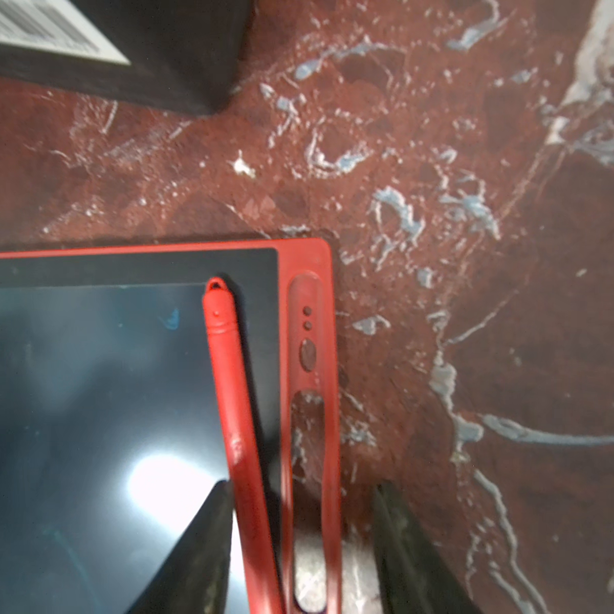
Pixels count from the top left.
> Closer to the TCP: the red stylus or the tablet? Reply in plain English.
The answer is the red stylus.
